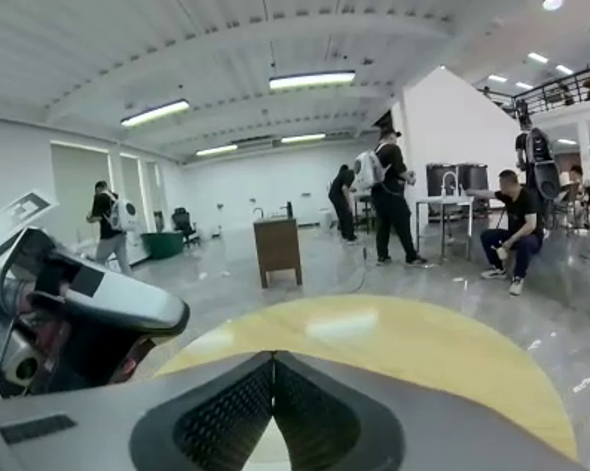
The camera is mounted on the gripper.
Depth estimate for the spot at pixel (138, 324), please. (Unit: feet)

0.4

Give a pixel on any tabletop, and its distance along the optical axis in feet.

(439, 340), 1.0 feet

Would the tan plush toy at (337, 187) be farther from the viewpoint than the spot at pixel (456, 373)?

not found

